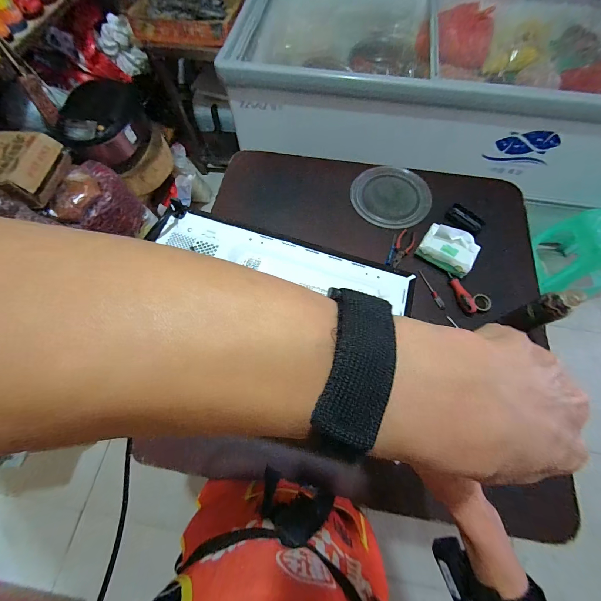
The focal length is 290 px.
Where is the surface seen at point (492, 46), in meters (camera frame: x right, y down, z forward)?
(1.125, -1.486, 1.627)

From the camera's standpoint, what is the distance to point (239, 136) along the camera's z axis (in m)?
1.414

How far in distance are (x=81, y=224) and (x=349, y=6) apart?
71.06 inches

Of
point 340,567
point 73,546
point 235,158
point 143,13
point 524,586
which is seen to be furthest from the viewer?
point 143,13

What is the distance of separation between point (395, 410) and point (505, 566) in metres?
0.377

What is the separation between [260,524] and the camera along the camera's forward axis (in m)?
0.398

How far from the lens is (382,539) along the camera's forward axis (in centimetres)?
120.2

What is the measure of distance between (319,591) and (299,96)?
1.672 meters

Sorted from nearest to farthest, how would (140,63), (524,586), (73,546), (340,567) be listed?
(524,586) < (340,567) < (73,546) < (140,63)

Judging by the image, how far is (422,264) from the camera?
0.794 m

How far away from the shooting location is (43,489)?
1231 mm

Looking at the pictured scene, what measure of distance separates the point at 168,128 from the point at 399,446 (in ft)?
7.809

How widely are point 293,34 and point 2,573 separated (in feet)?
9.461

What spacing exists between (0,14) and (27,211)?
0.752 meters

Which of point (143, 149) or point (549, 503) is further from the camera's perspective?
point (143, 149)

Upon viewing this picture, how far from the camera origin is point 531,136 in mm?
1162

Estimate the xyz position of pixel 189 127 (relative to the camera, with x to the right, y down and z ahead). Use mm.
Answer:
(-725, -1142, 1878)

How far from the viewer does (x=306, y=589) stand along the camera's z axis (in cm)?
27.6

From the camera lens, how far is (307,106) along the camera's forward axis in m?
1.427

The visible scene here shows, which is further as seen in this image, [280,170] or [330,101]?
[330,101]

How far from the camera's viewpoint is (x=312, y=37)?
1.683 meters

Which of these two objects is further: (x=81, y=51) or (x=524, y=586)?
(x=81, y=51)

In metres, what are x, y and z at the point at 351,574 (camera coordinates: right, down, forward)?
(0.067, 0.353, 0.374)
